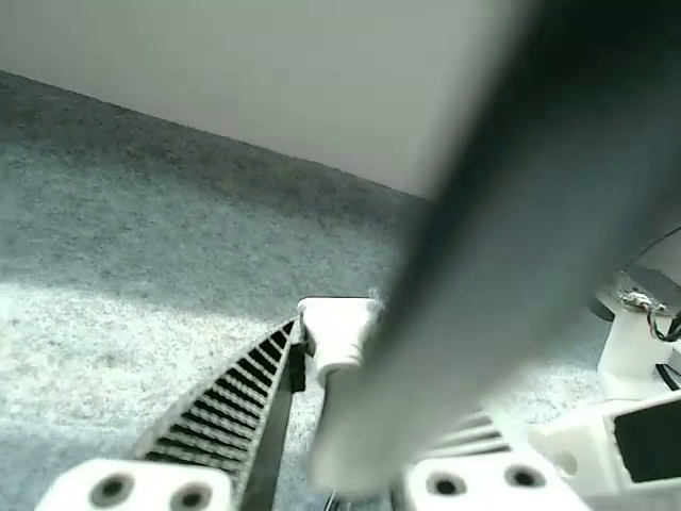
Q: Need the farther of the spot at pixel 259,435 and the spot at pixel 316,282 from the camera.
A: The more distant is the spot at pixel 316,282.
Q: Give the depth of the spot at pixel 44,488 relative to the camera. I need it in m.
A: It's 0.185 meters away.
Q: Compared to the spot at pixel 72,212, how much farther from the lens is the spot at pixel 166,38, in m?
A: by 0.083 meters
